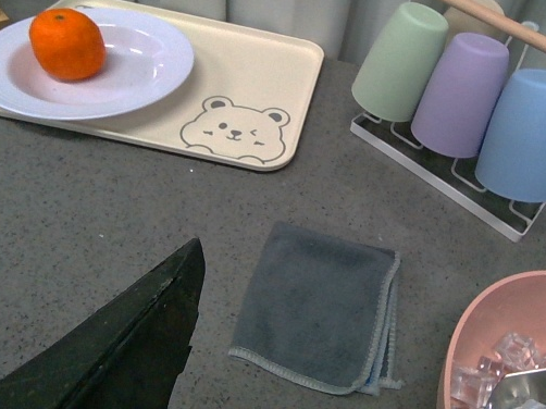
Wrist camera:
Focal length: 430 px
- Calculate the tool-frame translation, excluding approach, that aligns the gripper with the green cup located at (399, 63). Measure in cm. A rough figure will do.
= 5 right and 7 down
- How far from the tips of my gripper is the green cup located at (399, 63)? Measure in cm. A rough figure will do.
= 35
